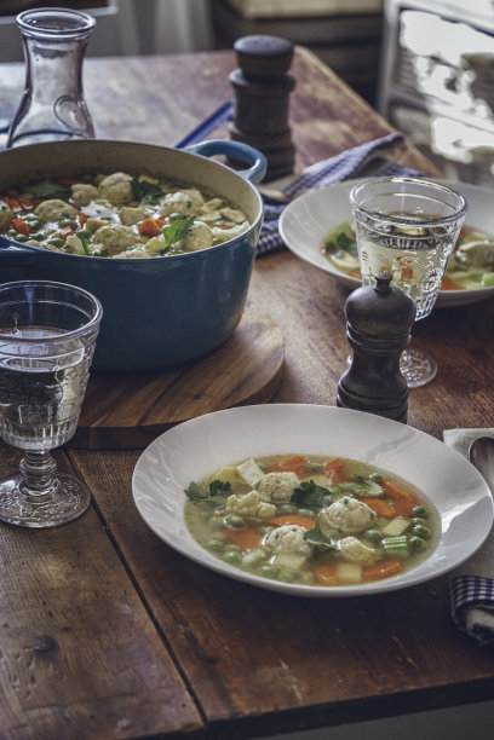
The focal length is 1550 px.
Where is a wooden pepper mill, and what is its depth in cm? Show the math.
Location: (377, 350)
Opposite edges: (373, 412), (382, 272)
Apparent size = √((382 - 373)² + (412 - 272)²) = 140 px
Real size ≈ 10.1 cm
Depth = focal length · real size / apparent size = 1550 · 10.1 / 140 = 111.8 cm
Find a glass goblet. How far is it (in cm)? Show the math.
Location: (408, 244)
Opposite edges: (401, 177), (423, 385)
Apparent size = √((423 - 401)² + (385 - 177)²) = 209 px
Real size ≈ 16.0 cm
Depth = focal length · real size / apparent size = 1550 · 16.0 / 209 = 118.7 cm
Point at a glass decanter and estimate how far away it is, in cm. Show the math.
Location: (52, 77)
Opposite edges: (47, 140), (58, 7)
Apparent size = √((58 - 47)² + (140 - 7)²) = 133 px
Real size ≈ 12.3 cm
Depth = focal length · real size / apparent size = 1550 · 12.3 / 133 = 143.3 cm
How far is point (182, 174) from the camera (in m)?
1.32
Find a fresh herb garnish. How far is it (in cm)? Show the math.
Location: (210, 493)
Opposite edges: (185, 492), (229, 492)
Apparent size = 229 - 185 = 44 px
Real size ≈ 2.9 cm
Depth = focal length · real size / apparent size = 1550 · 2.9 / 44 = 102.2 cm
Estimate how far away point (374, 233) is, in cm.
118.1
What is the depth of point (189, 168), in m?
1.31
